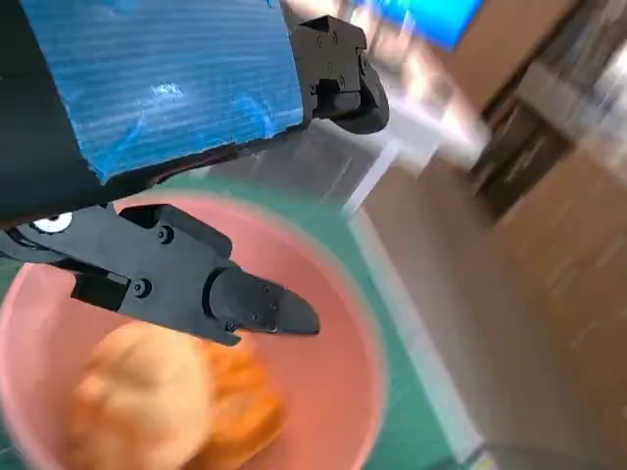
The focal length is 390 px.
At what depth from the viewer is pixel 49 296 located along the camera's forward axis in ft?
0.589

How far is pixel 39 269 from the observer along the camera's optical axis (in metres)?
0.173

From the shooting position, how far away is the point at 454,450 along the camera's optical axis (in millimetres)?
384

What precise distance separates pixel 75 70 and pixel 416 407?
425 mm

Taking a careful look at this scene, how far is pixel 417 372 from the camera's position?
0.443m

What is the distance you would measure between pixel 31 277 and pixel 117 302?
125 mm

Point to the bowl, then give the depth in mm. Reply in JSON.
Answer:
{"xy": [333, 295], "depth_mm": 276}

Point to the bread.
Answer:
(168,401)

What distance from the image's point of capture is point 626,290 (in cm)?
182.7

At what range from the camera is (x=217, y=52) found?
0.066m

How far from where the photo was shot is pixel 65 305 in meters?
0.190

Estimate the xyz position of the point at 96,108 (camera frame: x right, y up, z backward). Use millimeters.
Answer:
(-30, 18, -53)

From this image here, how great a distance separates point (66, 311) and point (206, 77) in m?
0.175

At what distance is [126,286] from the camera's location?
0.078 meters

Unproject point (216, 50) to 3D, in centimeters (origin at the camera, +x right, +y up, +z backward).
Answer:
(-1.6, 3.2, -6.5)
